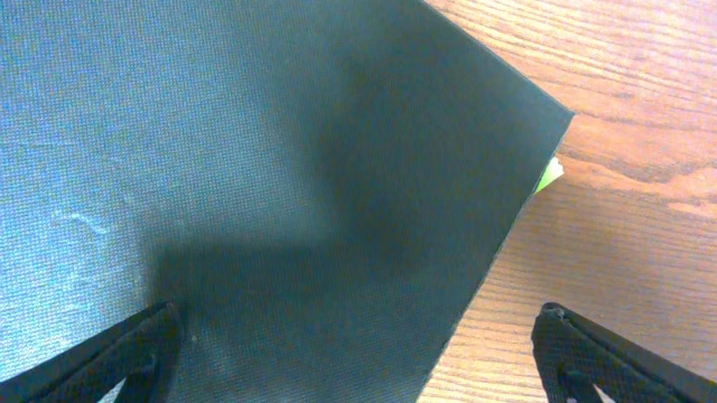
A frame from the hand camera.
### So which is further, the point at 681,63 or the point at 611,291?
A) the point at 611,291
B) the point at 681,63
B) the point at 681,63

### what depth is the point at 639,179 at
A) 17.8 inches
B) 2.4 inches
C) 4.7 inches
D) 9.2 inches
D) 9.2 inches

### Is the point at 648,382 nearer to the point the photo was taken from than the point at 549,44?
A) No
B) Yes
B) Yes

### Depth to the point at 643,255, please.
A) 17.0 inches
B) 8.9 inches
B) 8.9 inches

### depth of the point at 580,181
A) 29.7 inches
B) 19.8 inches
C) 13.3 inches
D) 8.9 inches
D) 8.9 inches

